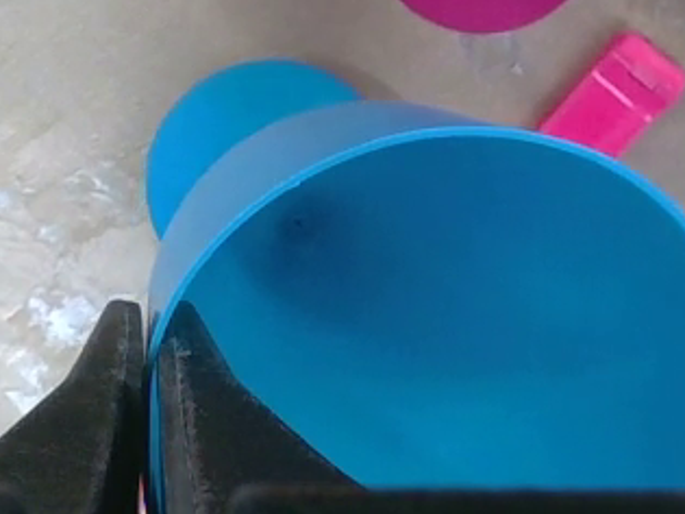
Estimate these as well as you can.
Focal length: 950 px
In the real scene, the spot at pixel (238, 262) and the spot at pixel (294, 271) are separated by 1.3 cm, point to point.
Between the spot at pixel (296, 329) and the spot at pixel (644, 245), the distance is 7.5 cm.
The range from the camera to the spot at pixel (294, 271) is 20.9 cm.
The distance of the spot at pixel (607, 417) from the spot at pixel (483, 332) is about 2.8 cm.
Seen from the camera, the spot at pixel (42, 282) lies further off than the spot at pixel (607, 417) by about 14.7 cm.
